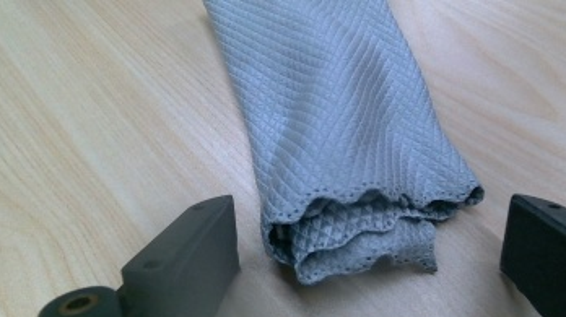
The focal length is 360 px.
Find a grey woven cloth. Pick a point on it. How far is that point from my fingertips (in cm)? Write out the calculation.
Where the fingertips would meet: at (365, 215), depth: about 11.2 cm
Grey woven cloth: at (365, 176), depth: about 9.1 cm
Forward = object depth - fingertip depth = 9.1 - 11.2 = -2.1 cm
Right of the fingertips: about -0.2 cm
Down from the fingertips: about -1.1 cm
Total distance = sqrt(forward^2 + right^2 + down^2) = sqrt((-2.1)^2 + (-0.2)^2 + (-1.1)^2) = 2.4 cm
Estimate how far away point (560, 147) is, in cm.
12.5
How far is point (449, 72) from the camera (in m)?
0.144
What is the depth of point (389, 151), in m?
0.106
